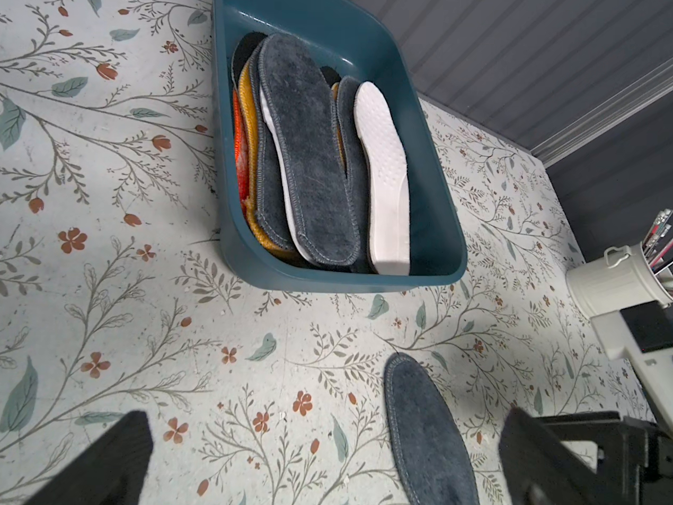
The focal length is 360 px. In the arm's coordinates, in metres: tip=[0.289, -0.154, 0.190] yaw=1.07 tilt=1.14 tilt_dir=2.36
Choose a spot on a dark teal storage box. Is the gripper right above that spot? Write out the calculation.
Dark teal storage box: at (343, 280)
Going straight down, the gripper lands at: (176, 459)
Offset right in the image ≈ 0.075 m
Offset up in the image ≈ 0.100 m
Image right, in the arm's axes = (cos(yaw), sin(yaw)) = (cos(1.07), sin(1.07)) = (0.480, 0.877)
Image up, in the arm's axes = (-sin(yaw), cos(yaw)) = (-0.877, 0.480)
Move = offset right × image right + offset up × image up = 0.075 × (0.480, 0.877) + 0.100 × (-0.877, 0.480) = (-0.052, 0.114) m
Goal = tip + move = (0.289, -0.154) + (-0.052, 0.114) = (0.237, -0.040) m
Distance to move = √((-0.052)² + 0.114²) = 0.125 m
Lined up (within 0.02 m)? 0.125 ≥ 0.02, so no
